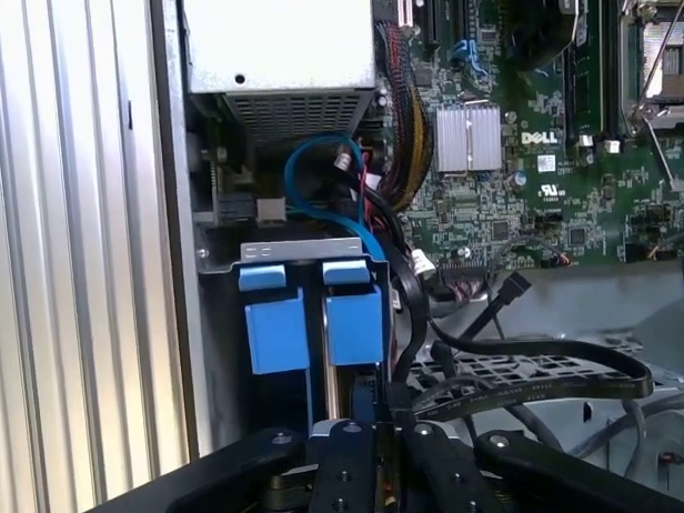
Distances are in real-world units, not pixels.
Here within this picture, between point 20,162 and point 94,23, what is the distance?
107mm

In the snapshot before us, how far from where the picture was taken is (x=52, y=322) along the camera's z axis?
30.0 cm

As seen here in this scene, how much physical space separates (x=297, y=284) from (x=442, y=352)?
127 mm

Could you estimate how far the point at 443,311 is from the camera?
0.983 ft

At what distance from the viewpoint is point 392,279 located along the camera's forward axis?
0.674ft

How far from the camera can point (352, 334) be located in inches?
6.38

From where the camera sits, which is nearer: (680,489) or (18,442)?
(680,489)

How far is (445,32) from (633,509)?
29.1 cm

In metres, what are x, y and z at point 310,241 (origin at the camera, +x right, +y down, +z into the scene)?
(-0.011, -0.005, 0.159)

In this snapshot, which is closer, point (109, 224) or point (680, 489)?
point (680, 489)

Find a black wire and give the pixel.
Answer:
[533, 391]

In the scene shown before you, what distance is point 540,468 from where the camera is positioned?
0.09 m

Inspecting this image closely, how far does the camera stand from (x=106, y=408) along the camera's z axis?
30.7 centimetres

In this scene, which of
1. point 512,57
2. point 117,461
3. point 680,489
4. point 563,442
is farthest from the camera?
point 117,461

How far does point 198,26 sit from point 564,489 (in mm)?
163

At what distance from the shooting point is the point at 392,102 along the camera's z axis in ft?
0.73

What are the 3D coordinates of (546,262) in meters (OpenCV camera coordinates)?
(0.143, 0.004, 0.305)

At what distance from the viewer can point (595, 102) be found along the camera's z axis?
27.9 centimetres
